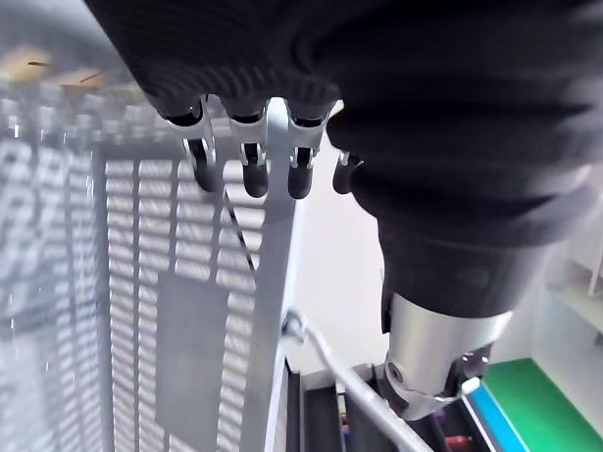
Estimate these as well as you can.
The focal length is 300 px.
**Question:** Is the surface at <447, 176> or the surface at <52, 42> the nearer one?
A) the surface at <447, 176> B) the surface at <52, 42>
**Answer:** A

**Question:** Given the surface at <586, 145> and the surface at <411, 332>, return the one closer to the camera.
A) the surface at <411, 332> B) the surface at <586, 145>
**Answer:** B

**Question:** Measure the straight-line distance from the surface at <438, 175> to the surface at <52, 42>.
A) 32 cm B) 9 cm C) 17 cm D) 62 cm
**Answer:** C

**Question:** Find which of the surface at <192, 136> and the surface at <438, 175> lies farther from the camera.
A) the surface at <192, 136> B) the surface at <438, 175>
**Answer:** A

